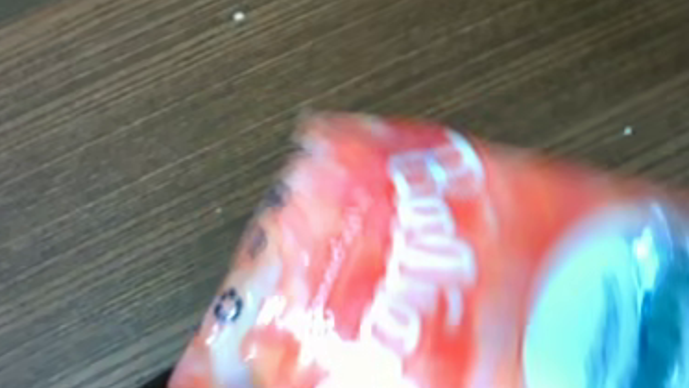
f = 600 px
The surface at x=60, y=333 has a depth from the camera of 13cm.
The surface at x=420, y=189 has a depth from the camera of 8cm.
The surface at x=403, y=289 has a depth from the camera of 8cm.
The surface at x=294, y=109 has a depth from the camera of 14cm.
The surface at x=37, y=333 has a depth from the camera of 13cm.
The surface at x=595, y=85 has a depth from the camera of 12cm.
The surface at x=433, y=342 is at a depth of 8cm.
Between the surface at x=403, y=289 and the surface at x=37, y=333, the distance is 9cm.
